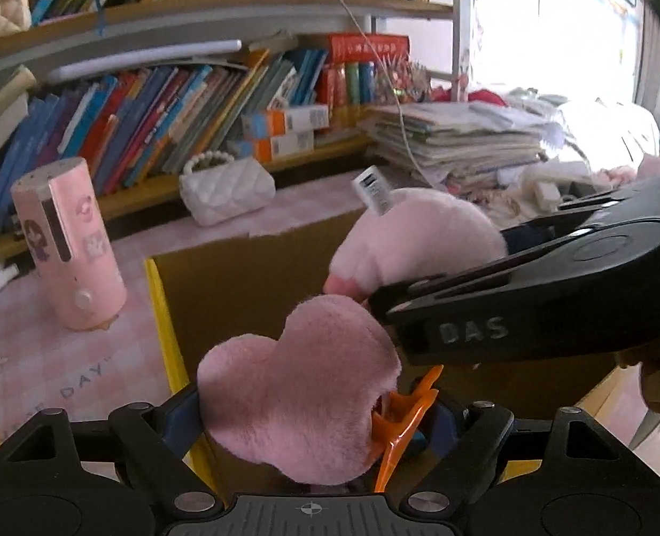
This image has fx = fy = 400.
How far are the open cardboard box at (248, 294) and the pale plush at (419, 241) from each other? Use a full sentence. -> A string stretched from the open cardboard box at (248, 294) to the pale plush at (419, 241) would measure 169 mm.
How far are the pink checked tablecloth at (18, 359) and the white quilted purse at (226, 188) from each other? Use a full sentence. -> A string stretched from the pink checked tablecloth at (18, 359) to the white quilted purse at (226, 188) would measure 349 mm.
How far are the darker pink plush toy at (296, 396) and the pink cylinder at (69, 252) from each other? Use a full sentence. -> A string stretched from the darker pink plush toy at (296, 396) to the pink cylinder at (69, 252) would measure 311 mm.
How far are the spot at (507, 125) and the spot at (374, 121) from each other? Use a full sentence. -> A string stretched from the spot at (507, 125) to the spot at (374, 121) would measure 244 mm.
How far are the spot at (196, 163) and the bookshelf at (184, 108) from each other? Use a full sentence. -> A string stretched from the spot at (196, 163) to the bookshelf at (184, 108) would measure 96 mm.
How far are the spot at (137, 126) and the spot at (447, 469) from each other? Use a full sentence. -> A string stretched from the spot at (137, 126) to the spot at (447, 469) would measure 634 mm.
How far off is the pink checked tablecloth at (18, 359) from whoever took this picture? Use a full sentence. -> From the lens, the pink checked tablecloth at (18, 359) is about 314 mm away.
